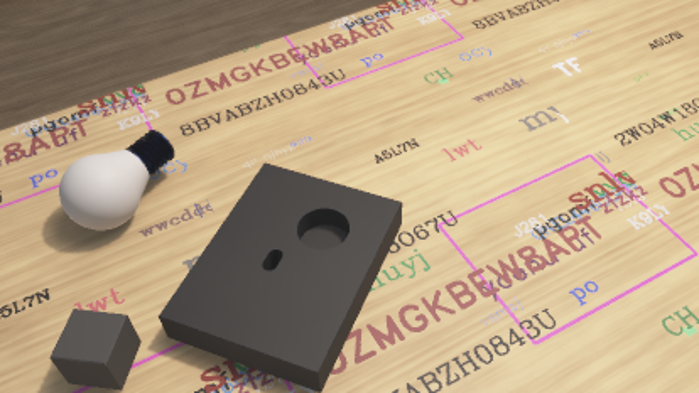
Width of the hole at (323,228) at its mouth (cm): 3
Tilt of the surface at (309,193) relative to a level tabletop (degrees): 0
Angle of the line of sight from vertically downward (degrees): 42
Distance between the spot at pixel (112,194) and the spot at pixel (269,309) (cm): 13
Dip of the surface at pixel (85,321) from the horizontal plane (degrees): 0
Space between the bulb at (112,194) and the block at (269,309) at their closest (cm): 6
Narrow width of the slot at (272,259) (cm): 1
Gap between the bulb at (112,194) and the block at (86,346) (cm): 7
